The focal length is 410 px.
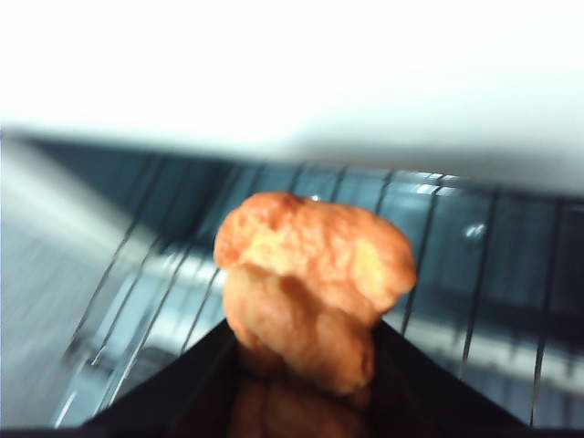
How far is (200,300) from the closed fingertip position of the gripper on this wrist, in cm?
17.9

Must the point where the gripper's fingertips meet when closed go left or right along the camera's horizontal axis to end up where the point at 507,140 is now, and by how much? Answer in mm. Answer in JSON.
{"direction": "right", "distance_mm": 37}

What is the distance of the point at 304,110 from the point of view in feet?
0.270

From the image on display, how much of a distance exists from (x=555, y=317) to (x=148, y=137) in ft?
0.620

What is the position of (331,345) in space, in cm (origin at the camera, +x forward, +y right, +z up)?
(8.5, 0.7, -2.6)

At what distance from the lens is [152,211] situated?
24.3 centimetres

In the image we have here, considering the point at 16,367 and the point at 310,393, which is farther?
the point at 16,367

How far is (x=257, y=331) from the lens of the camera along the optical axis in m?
0.087

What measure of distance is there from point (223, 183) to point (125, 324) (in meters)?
0.124

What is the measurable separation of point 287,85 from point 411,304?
16.3cm

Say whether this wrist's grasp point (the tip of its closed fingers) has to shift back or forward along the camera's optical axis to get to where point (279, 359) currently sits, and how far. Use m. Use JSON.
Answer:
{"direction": "back", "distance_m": 0.033}

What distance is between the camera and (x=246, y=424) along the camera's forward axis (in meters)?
0.090

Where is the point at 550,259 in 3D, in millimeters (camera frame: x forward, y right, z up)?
(206, 125, -21)

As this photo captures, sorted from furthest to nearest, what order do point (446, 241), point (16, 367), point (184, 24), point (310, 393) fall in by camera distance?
point (16, 367)
point (446, 241)
point (310, 393)
point (184, 24)

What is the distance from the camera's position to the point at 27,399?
0.294 meters

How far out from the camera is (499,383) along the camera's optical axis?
0.182 meters

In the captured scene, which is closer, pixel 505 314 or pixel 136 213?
pixel 505 314

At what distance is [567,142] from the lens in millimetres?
88

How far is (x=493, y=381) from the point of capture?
0.600ft

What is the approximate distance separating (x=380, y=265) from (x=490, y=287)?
140mm

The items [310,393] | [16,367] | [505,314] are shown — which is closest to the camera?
[310,393]

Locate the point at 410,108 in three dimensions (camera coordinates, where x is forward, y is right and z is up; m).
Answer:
(0.072, 0.019, 0.019)

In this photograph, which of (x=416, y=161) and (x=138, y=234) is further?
(x=138, y=234)

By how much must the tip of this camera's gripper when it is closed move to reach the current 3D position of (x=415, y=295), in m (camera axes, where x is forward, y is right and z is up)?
(0.088, 0.059, -0.010)

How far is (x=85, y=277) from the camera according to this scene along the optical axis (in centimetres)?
33.1

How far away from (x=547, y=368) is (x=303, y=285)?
0.145 meters
